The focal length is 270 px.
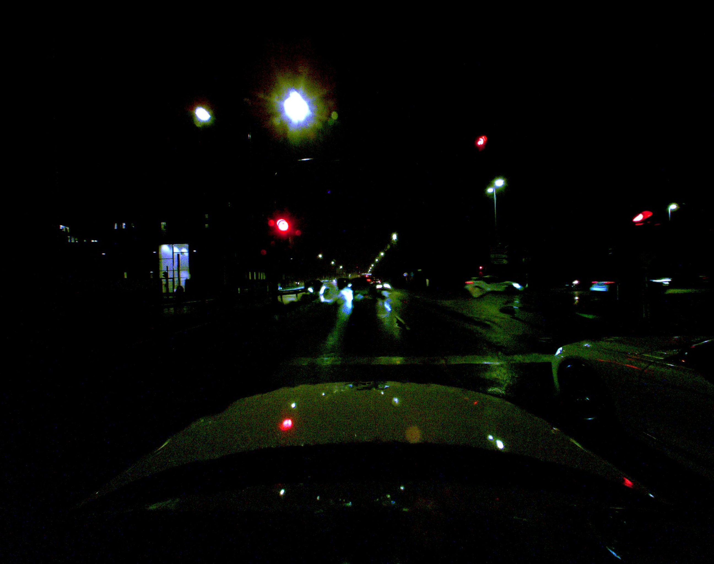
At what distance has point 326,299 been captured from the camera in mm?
17932

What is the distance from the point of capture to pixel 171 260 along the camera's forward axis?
92.0 feet

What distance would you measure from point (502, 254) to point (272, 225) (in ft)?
77.0

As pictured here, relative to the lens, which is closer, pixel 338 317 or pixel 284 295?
pixel 338 317

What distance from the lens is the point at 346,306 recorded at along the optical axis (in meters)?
15.5

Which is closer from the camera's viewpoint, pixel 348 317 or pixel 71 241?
pixel 71 241

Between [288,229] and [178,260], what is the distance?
85.7ft

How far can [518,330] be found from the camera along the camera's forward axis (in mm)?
7737

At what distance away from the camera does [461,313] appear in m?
11.6

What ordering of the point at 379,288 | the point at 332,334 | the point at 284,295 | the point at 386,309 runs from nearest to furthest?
1. the point at 332,334
2. the point at 386,309
3. the point at 284,295
4. the point at 379,288

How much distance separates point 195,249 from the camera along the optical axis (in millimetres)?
42581

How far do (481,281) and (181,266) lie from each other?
30.3 m

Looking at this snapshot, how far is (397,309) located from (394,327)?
538 centimetres

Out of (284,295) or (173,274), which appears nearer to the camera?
(284,295)

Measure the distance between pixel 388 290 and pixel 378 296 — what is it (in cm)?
100

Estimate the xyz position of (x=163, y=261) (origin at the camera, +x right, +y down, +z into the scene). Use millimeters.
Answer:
(-20622, -1938, 27790)

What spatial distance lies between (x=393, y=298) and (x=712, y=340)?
18.5 metres

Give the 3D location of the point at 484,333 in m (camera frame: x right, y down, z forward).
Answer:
(3.44, 1.46, 7.46)

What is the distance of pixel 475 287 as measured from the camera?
23.4m

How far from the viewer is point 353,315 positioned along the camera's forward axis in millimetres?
11663

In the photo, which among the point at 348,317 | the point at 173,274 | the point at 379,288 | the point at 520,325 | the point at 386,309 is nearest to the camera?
the point at 520,325

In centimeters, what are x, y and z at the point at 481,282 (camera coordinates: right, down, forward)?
(1036, 19, 2312)

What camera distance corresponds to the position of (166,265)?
27.8 metres
